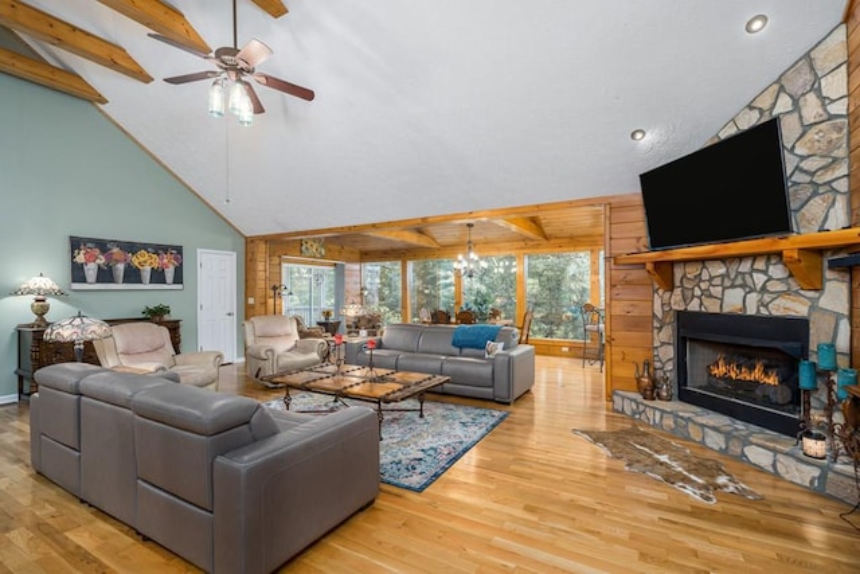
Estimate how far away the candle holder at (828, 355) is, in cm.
262.1
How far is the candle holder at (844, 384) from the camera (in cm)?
252.0
